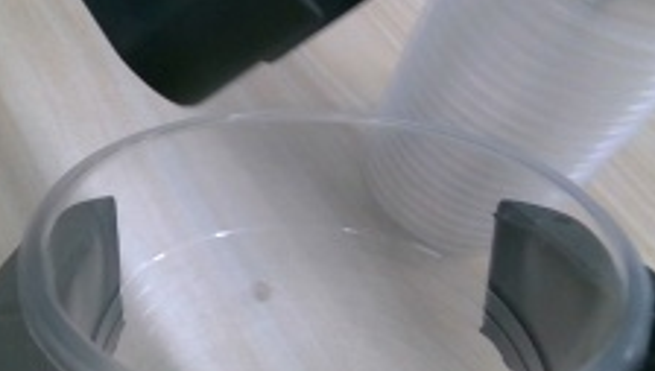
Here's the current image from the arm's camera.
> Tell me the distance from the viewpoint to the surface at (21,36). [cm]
22.9 centimeters.
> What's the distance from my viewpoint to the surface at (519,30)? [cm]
Somewhere near 16.1 centimeters.
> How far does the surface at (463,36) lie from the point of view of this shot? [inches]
Looks like 6.9 inches.
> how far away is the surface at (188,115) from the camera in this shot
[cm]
The surface at (188,115) sits about 22.8 centimeters away.
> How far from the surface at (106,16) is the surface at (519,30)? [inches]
About 4.4 inches, straight-line.
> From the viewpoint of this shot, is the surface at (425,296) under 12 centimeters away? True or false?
False
